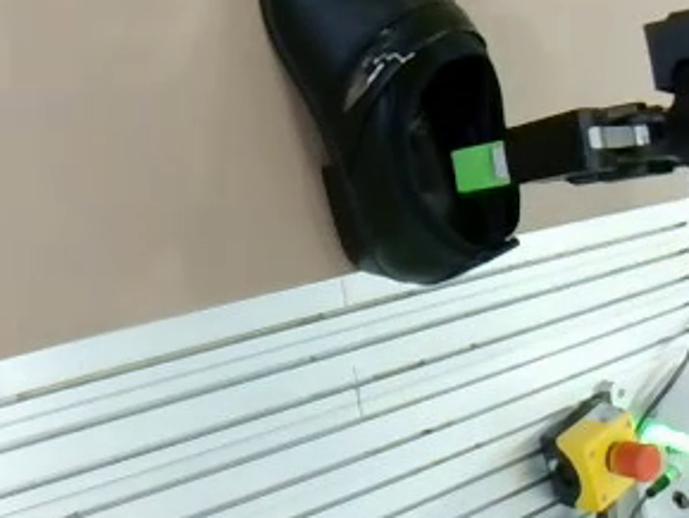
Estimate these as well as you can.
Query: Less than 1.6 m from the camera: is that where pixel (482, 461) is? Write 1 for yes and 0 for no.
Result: 1
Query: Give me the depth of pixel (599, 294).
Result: Roughly 85.0 cm from the viewpoint.
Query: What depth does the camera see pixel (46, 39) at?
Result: I'd estimate 41.0 cm.
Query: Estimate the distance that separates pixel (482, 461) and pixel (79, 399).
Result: Best guess: 37.9 cm.
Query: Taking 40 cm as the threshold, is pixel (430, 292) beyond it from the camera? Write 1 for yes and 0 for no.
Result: 1
